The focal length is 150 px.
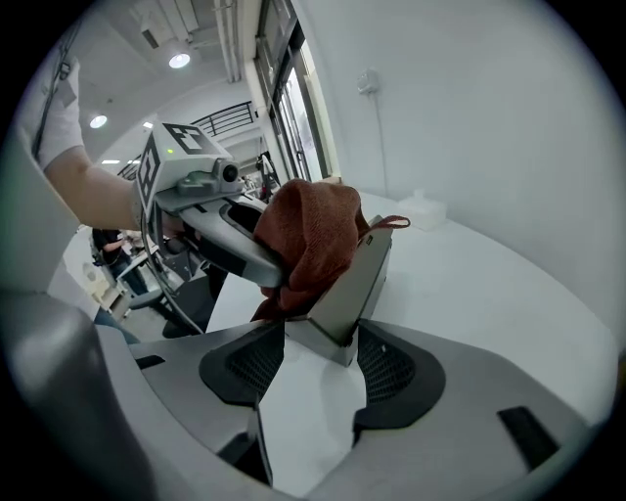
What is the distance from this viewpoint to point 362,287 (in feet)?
0.365

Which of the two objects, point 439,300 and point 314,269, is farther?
point 439,300

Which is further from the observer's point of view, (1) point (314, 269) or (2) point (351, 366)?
(2) point (351, 366)

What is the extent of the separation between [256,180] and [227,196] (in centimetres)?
449.9

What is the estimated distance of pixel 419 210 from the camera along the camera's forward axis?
11.57 inches

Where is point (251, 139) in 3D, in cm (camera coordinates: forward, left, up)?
(374.6, 209.6, 340.7)

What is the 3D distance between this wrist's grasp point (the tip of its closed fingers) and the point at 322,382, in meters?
0.094

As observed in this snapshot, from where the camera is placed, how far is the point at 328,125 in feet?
4.308

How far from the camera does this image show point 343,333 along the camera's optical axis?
0.100m

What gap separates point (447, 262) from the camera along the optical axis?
0.210 metres

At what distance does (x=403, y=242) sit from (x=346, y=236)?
260mm

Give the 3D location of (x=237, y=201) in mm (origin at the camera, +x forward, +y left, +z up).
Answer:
(137, 84, 49)

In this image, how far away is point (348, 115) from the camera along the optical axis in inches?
23.09

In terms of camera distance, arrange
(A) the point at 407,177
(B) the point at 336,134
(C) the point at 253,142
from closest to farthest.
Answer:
(A) the point at 407,177, (B) the point at 336,134, (C) the point at 253,142

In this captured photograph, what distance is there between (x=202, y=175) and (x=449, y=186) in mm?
574

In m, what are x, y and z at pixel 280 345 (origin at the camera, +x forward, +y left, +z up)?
(0.089, 0.027, -0.067)

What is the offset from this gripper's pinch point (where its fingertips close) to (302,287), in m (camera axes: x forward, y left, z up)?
(-0.012, 0.004, 0.027)

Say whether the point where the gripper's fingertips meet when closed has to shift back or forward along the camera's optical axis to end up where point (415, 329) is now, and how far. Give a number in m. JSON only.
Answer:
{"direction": "forward", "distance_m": 0.040}

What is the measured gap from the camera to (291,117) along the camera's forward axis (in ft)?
6.325

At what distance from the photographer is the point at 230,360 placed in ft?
0.163

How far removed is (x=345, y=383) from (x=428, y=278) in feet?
0.626

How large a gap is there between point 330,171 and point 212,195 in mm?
1869

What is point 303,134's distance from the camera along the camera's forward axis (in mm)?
1847

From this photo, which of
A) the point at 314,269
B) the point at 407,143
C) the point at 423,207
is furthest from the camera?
the point at 407,143

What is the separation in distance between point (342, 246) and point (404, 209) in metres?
0.330

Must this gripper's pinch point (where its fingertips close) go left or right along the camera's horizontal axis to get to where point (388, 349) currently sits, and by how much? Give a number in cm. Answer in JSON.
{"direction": "right", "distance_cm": 4.0}

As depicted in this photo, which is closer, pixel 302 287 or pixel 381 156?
pixel 302 287
